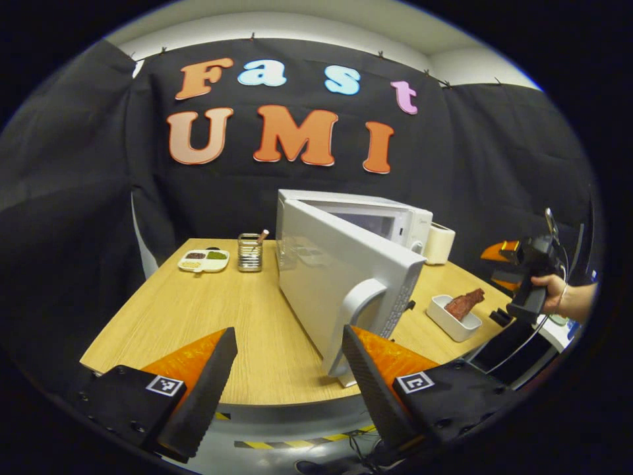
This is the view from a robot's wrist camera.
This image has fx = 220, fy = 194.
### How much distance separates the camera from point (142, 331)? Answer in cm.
About 26.2 cm from the camera.

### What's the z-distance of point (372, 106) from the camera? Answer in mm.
The depth is 888 mm.

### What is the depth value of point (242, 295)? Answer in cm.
Depth: 47.5 cm.

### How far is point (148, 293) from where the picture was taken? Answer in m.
About 0.384 m from the camera.

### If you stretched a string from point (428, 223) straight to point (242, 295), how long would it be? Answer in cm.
Close to 55.7 cm.

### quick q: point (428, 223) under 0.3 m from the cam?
No.

